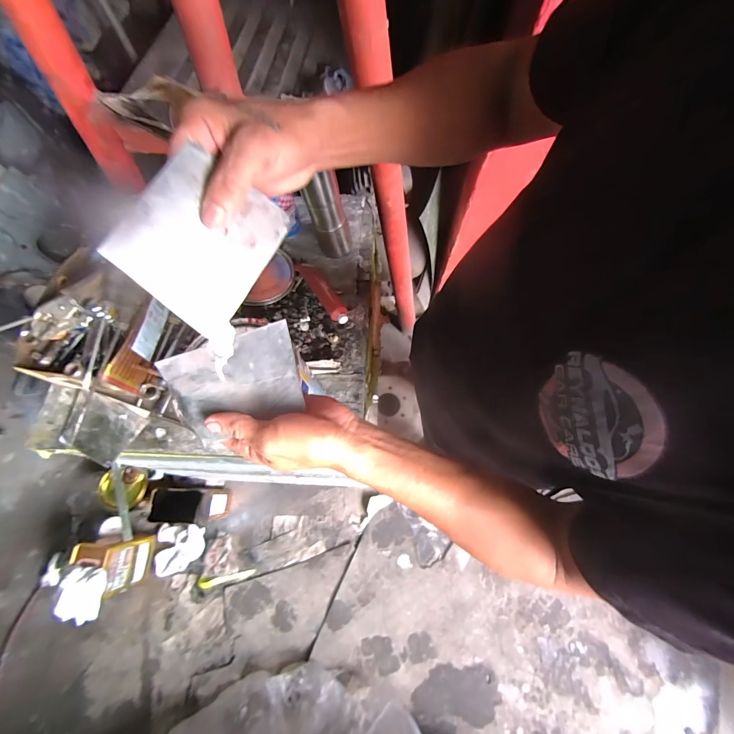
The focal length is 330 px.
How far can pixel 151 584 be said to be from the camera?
3.888 ft

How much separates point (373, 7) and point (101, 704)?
1.924 m

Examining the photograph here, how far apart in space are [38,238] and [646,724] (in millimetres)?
2765

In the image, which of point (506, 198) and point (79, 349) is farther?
point (506, 198)

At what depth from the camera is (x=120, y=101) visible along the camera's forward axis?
2.002 ft

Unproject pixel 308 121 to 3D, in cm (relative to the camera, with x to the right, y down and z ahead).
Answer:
(-4.5, -19.2, 25.9)

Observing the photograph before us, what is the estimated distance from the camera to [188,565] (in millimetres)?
1194

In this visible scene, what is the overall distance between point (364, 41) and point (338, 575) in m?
1.431

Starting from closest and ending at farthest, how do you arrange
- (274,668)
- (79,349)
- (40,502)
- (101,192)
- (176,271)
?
(176,271) → (79,349) → (274,668) → (40,502) → (101,192)

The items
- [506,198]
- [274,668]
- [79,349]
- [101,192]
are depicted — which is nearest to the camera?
[79,349]

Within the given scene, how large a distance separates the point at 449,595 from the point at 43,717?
135.8 centimetres

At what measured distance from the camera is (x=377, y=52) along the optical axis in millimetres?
576

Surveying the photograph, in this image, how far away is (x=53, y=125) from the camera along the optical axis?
129.6 centimetres

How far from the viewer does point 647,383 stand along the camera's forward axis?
176mm

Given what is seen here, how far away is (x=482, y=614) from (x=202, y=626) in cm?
96.6

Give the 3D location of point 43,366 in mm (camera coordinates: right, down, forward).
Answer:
(-573, -2, 588)

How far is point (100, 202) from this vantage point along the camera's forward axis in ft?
5.004

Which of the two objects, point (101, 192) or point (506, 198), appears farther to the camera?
point (101, 192)

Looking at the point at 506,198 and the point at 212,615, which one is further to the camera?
the point at 212,615

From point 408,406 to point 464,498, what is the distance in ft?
3.279

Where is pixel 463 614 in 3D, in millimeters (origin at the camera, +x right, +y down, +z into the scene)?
(332, 852, 1143)

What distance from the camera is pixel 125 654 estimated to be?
110.9cm

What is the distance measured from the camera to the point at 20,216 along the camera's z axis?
127.5cm
